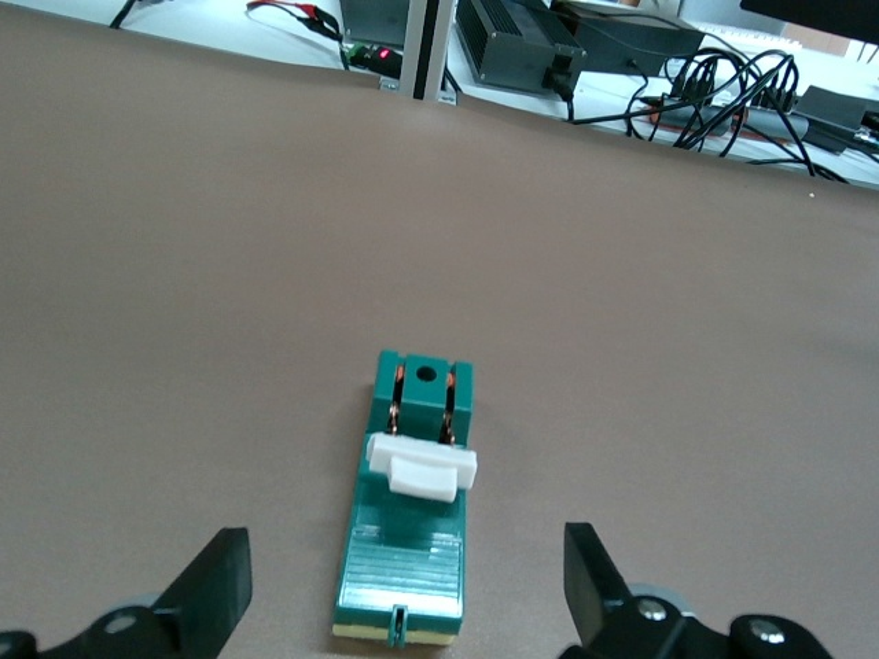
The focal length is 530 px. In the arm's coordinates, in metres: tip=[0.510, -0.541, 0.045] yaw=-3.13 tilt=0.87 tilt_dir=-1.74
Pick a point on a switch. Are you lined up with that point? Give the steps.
Switch: pixel (407, 518)
Going straight down, the gripper lands at: (401, 561)
Offset right in the picture ≈ 0.001 m
Offset up in the picture ≈ 0.015 m
Picture right, in the arm's axes = (cos(yaw), sin(yaw)) = (cos(-3.13), sin(-3.13)) = (-1.000, -0.012)
Picture up, in the arm's axes = (-sin(yaw), cos(yaw)) = (0.012, -1.000)
Move = offset right × picture right + offset up × picture up = 0.001 × (-1.000, -0.012) + 0.015 × (0.012, -1.000) = (-0.001, -0.015) m
Target = tip + move = (0.510, -0.541) + (-0.001, -0.015) = (0.509, -0.556) m
Distance to move = √((-0.001)² + (-0.015)²) = 0.015 m
Lined up (within 0.02 m)? 0.015 < 0.02, so yes
